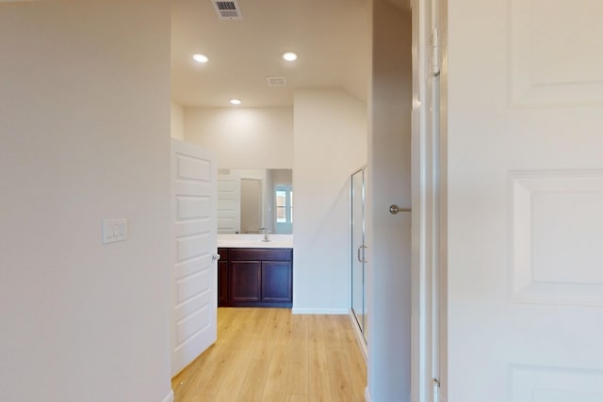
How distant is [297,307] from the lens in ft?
11.9

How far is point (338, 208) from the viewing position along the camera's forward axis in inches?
144

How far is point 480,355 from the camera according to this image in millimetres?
604

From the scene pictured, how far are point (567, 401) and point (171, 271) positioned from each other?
2.23 metres

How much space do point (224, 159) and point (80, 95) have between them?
3.00m

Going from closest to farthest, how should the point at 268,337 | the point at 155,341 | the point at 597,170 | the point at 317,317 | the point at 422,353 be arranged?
1. the point at 597,170
2. the point at 422,353
3. the point at 155,341
4. the point at 268,337
5. the point at 317,317

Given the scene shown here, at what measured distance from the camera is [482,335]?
606mm

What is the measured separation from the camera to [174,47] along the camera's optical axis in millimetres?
2674

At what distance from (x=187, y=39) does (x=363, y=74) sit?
1.74 m

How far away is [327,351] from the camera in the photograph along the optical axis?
8.83 ft

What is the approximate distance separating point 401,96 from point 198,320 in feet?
7.84

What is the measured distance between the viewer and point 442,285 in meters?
0.65

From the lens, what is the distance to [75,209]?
1.22 m

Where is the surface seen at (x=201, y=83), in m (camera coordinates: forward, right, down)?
(3.42, -1.17, -1.37)

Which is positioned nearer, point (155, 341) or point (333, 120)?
point (155, 341)

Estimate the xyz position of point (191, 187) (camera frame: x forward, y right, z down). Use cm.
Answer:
(244, -91, -11)

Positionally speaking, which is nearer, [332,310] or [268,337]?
[268,337]

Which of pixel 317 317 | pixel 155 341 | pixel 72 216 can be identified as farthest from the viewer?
pixel 317 317

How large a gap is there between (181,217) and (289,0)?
1786mm

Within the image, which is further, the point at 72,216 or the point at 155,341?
the point at 155,341

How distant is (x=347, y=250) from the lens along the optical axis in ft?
12.0

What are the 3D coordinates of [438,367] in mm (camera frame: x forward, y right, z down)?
(674, 314, 382)

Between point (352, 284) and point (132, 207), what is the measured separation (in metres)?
2.64
